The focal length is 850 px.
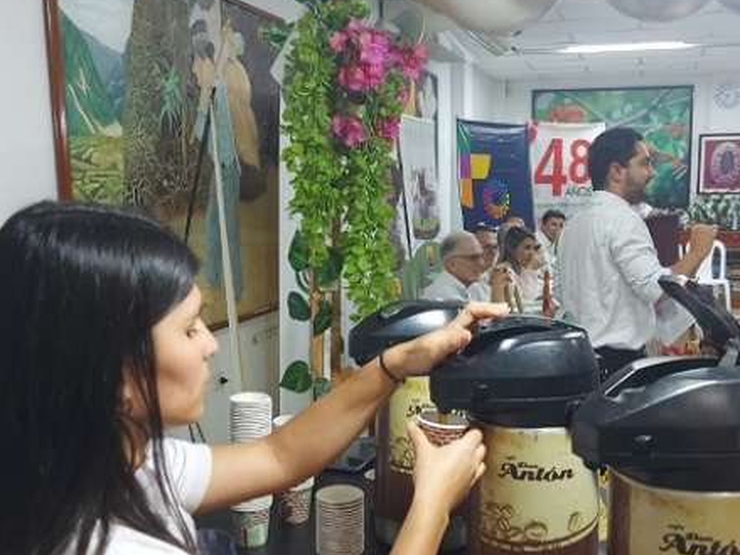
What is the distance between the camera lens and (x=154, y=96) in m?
2.38

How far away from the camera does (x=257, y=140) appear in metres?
2.98

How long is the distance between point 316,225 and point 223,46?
1.06m

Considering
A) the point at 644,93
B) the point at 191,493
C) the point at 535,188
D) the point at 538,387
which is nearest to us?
the point at 538,387

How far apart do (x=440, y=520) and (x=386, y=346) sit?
1.42ft

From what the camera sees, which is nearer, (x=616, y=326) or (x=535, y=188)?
(x=616, y=326)

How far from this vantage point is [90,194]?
85.0 inches

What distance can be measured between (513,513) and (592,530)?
11 centimetres

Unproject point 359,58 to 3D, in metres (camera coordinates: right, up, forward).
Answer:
(-0.02, 0.46, 1.84)

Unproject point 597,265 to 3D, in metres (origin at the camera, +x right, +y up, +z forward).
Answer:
(0.74, 0.04, 2.73)

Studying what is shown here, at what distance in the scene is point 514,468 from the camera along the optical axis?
0.91m

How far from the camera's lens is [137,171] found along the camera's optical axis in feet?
7.64

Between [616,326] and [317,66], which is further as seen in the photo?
[616,326]

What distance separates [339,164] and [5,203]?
72 cm

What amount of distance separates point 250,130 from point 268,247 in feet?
1.44

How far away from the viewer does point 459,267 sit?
3908 mm

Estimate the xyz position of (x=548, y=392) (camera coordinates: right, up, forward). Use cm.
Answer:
(19, -12, 91)

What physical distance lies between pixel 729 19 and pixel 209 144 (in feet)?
15.6

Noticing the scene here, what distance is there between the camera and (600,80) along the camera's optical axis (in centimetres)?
935

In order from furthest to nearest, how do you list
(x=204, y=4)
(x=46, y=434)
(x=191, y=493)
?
(x=204, y=4), (x=191, y=493), (x=46, y=434)

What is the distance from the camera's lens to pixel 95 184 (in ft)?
7.14

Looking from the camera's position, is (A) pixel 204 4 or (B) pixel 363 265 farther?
(A) pixel 204 4

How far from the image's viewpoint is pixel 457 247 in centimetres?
392
